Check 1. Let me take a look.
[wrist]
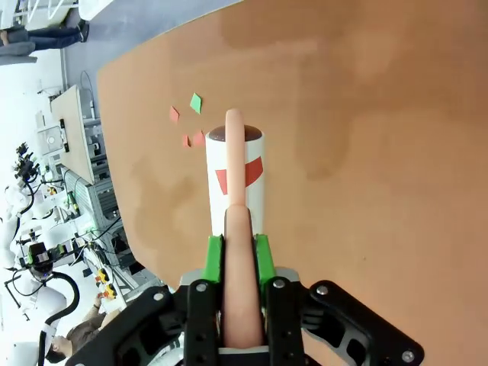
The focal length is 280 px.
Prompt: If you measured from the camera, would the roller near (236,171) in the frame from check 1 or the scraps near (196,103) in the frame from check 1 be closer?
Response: the roller

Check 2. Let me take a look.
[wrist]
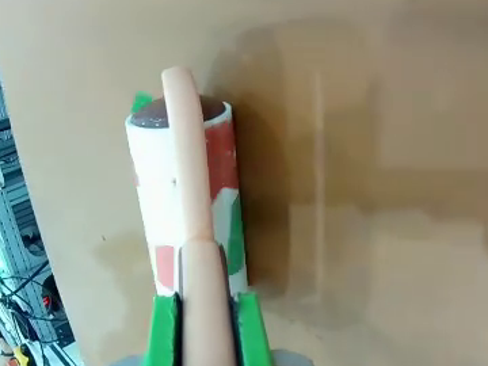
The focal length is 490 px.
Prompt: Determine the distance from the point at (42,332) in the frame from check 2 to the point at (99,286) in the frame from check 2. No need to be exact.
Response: 132 cm

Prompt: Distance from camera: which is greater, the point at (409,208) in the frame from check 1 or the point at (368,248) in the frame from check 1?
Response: the point at (368,248) in the frame from check 1

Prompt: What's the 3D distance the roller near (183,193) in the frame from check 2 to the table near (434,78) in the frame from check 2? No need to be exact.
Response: 9 cm

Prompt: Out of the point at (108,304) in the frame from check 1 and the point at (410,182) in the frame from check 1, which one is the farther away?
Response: the point at (108,304) in the frame from check 1

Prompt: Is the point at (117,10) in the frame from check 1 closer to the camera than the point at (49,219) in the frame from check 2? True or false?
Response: false

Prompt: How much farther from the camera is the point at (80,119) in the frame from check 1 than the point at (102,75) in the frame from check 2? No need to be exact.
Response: 109 cm

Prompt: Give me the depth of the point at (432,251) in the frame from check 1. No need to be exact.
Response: 23 cm

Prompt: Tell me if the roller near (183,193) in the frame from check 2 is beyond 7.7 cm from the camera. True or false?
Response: true

